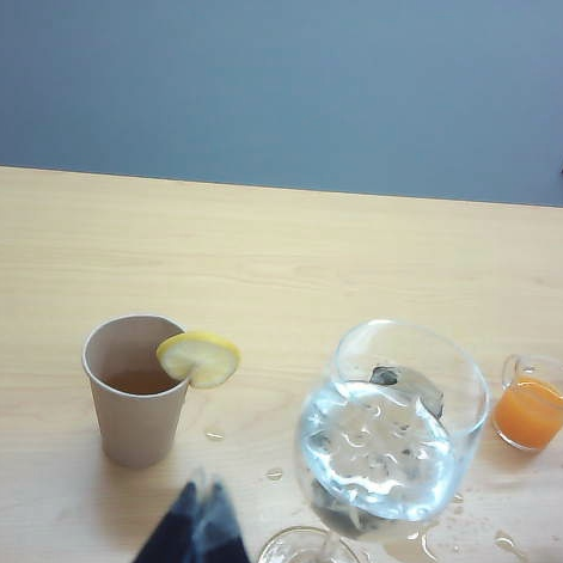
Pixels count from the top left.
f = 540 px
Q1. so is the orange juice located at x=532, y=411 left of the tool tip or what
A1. no

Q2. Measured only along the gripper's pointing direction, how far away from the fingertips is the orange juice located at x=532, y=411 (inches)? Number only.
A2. 10.8

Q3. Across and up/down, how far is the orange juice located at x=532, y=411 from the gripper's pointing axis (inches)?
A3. right: 9.1, then down: 8.7

